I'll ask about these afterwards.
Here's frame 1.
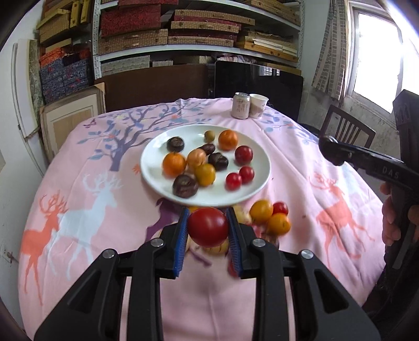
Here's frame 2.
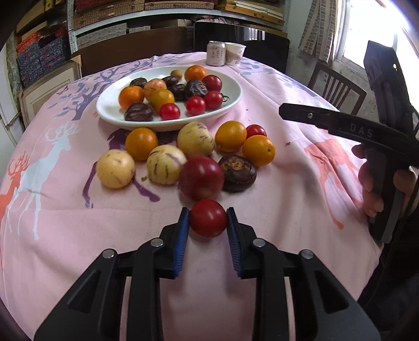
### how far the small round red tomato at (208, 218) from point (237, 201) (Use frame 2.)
I get 5.2 centimetres.

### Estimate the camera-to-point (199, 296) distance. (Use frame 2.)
It's 9.4 centimetres away.

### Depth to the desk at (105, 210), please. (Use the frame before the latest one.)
Around 23.1 centimetres.

